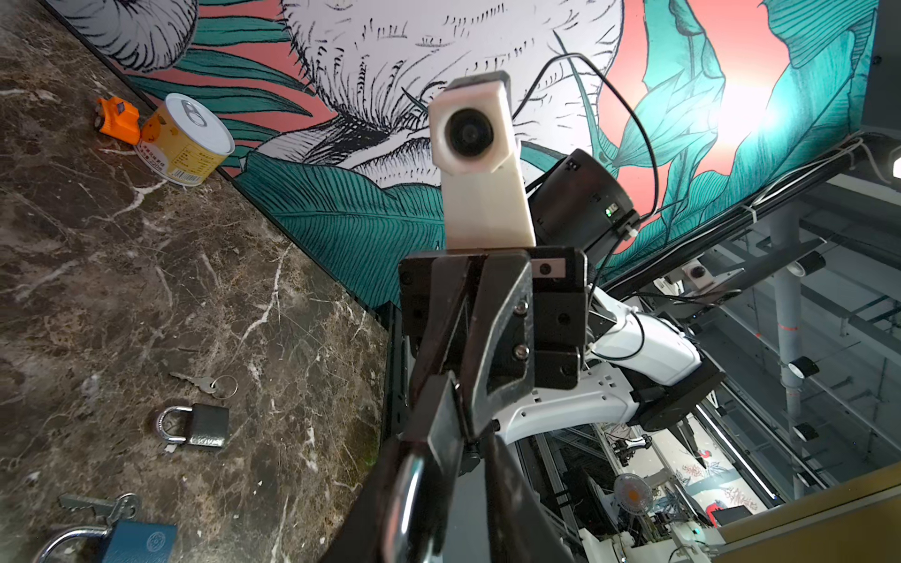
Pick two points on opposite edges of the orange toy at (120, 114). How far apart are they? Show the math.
Real size ≈ 3.8 cm
Edge pixels: (112, 137), (126, 101)
Size in pixels = √((126 - 112)² + (137 - 101)²) = 39 px
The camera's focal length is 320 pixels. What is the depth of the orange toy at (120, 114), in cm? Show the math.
Depth = focal length × real size / size in pixels = 320 × 3.8 / 39 = 31.2 cm
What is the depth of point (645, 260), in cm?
70.3
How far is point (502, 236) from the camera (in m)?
0.174
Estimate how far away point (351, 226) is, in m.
0.596
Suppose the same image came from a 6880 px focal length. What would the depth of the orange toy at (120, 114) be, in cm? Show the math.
Depth = focal length × real size / size in pixels = 6880 × 3.8 / 39 = 670.4 cm
